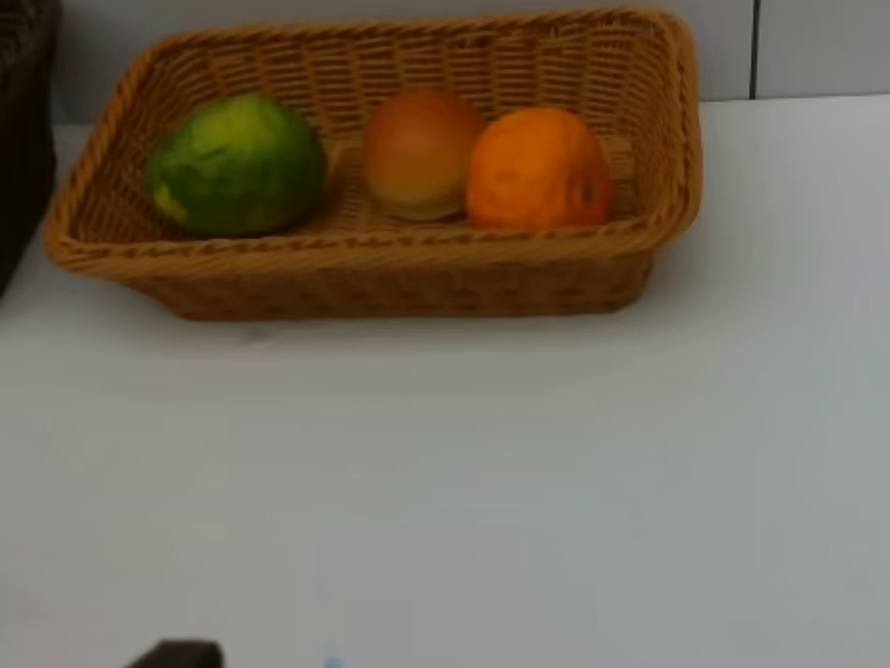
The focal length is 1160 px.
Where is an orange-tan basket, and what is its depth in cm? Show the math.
Pixel: (386, 280)
Endpoints: (63, 186), (702, 155)
Span in the image = √((702 - 63)² + (186 - 155)²) = 640 px
Physical span ≈ 30.0 cm
Distance = focal length × physical span / span in the image = 1160 × 30.0 / 640 = 54.4 cm
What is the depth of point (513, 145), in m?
0.549
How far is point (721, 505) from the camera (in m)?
0.487
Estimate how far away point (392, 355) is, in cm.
56.1
